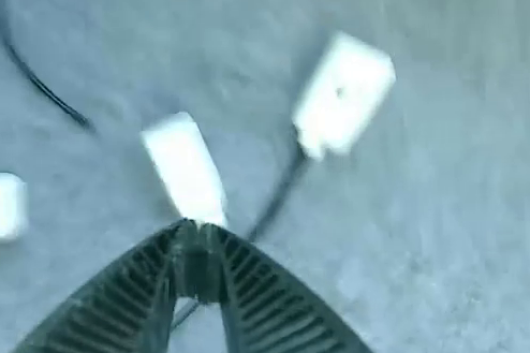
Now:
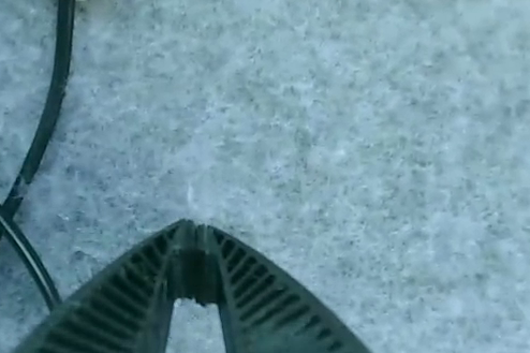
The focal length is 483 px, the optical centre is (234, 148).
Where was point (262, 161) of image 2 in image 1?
[386, 275]
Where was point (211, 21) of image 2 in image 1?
[384, 183]
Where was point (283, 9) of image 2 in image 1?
[432, 188]
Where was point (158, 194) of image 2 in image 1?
[321, 275]
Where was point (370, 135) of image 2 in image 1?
[455, 280]
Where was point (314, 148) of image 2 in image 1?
[419, 277]
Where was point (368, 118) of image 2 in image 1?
[457, 270]
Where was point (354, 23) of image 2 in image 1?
[472, 210]
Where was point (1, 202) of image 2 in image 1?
hidden
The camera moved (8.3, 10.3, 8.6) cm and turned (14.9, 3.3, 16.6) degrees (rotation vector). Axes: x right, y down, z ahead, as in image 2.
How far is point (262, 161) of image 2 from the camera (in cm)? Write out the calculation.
In image 1: (386, 275)
Lens distortion: small
With the camera's turn undone = (386, 275) rotated by (-14.9, -3.3, -16.6) degrees = (420, 365)
Disparity in y = 365 − 161 = 204 px
Pixels from centre = 365 − 148 = 217 px
Depth = (focal length × move down − pixels from centre × move ahead) / disparity = (483 × 10.3 − 217 × 8.6) / 204 = (4974.9 − 1866.2) / 204 = 3108.7 / 204 = 15.2 cm
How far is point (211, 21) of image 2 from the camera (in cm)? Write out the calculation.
In image 1: (384, 183)
Lens distortion: small
With the camera's turn undone = (384, 183) rotated by (-14.9, -3.3, -16.6) degrees = (382, 268)
Disparity in y = 268 − 21 = 247 px
Pixels from centre = 268 − 148 = 120 px
Depth = (focal length × move down − pixels from centre × move ahead) / disparity = (483 × 10.3 − 120 × 8.6) / 247 = (4974.9 − 1032) / 247 = 3942.9 / 247 = 16.0 cm
